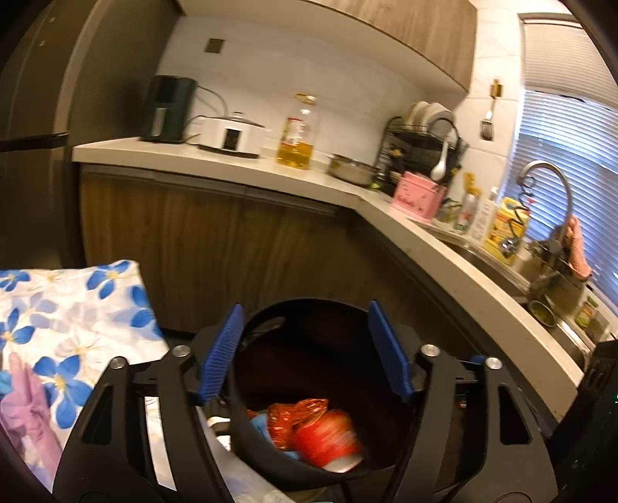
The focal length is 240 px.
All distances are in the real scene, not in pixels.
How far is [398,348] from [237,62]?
128.4 centimetres

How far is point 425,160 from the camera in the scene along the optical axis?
3.539ft

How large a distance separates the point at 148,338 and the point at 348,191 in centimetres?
65.9

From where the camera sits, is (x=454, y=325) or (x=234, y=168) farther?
(x=234, y=168)

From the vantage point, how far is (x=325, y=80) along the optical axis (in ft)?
3.27

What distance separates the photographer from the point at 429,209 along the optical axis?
0.67 meters

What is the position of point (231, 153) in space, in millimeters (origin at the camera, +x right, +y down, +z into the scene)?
(-285, -352, 811)

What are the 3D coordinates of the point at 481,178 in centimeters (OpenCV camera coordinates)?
(76.8, -29.6, 79.1)

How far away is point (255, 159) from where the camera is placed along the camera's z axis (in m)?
0.83

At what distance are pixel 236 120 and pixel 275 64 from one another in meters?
0.46

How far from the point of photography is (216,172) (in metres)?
0.60

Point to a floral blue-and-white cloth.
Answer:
[77, 310]

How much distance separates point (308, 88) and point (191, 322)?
121.0 cm

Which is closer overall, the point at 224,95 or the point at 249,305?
the point at 249,305

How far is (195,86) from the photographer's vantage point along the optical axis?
77.0 cm

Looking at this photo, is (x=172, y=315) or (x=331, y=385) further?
(x=172, y=315)

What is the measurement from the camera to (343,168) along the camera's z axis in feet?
3.36

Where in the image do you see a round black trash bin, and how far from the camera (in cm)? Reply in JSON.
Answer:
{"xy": [309, 301], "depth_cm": 29.0}

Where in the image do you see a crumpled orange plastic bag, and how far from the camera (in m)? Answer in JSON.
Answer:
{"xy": [294, 416], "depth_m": 0.332}

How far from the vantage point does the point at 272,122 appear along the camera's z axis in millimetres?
1046
